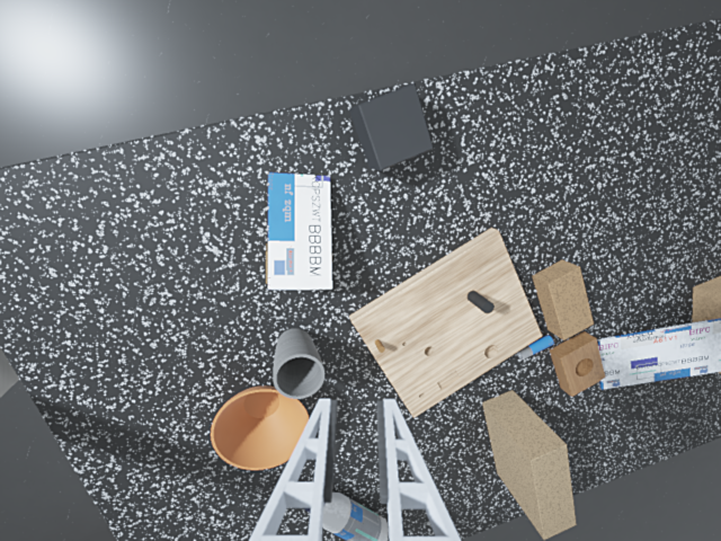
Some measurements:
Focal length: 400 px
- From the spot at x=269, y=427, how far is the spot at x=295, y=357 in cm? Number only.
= 9.5
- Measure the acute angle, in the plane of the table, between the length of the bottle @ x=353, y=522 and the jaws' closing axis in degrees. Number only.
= 44
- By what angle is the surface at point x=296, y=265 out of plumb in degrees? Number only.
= 64
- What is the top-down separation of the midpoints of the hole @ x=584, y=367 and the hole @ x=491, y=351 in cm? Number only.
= 15.3
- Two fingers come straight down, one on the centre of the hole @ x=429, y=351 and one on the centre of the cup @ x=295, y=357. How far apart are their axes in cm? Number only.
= 16.9
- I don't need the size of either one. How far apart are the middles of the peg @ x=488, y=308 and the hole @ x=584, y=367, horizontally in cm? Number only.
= 22.1
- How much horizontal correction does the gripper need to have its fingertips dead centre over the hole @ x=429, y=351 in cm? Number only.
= 23.4
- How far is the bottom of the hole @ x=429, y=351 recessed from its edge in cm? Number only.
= 1.2
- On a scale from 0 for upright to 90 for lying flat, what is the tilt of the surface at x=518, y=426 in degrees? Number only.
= 0
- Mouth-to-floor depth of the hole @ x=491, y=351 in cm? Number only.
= 1.1
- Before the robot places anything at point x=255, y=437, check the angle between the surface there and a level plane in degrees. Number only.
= 57
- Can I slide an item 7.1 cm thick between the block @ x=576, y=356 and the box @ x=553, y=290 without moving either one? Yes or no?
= no
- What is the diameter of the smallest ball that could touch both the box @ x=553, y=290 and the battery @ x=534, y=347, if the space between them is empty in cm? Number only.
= 0.6
